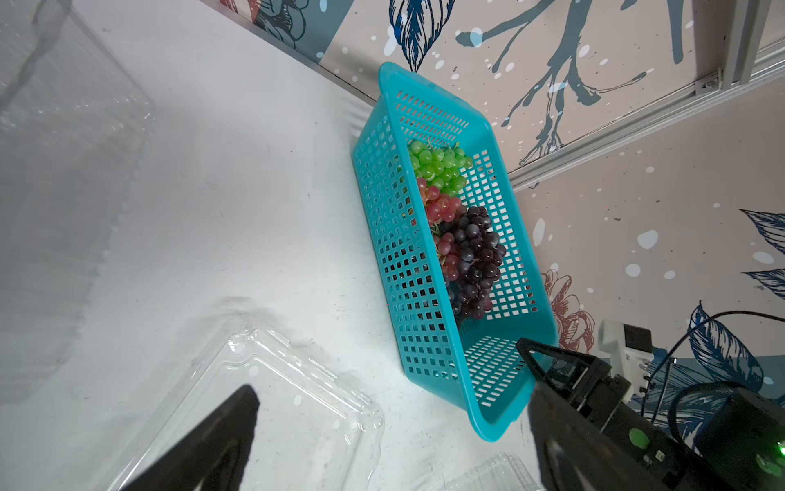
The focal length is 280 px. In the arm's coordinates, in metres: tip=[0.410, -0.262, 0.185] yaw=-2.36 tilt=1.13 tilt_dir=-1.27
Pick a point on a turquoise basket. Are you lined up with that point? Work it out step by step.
Turquoise basket: at (464, 362)
Spot straight below the gripper: (231, 391)
Gap right in the image ≈ 0.157 m
Gap up in the image ≈ 0.020 m
Image right, in the arm's axes = (cos(yaw), sin(yaw)) = (cos(-2.36), sin(-2.36)) = (-0.710, -0.704)
Image up, in the arm's axes = (-sin(yaw), cos(yaw)) = (0.704, -0.710)
Move = gap right × image right + gap up × image up = 0.157 × (-0.710, -0.704) + 0.020 × (0.704, -0.710) = (-0.097, -0.125) m
New position = tip + move = (0.410, -0.262) + (-0.097, -0.125) = (0.313, -0.387) m
Distance to move = √((-0.097)² + (-0.125)²) = 0.158 m
Lined up (within 0.02 m)? 0.158 ≥ 0.02, so no
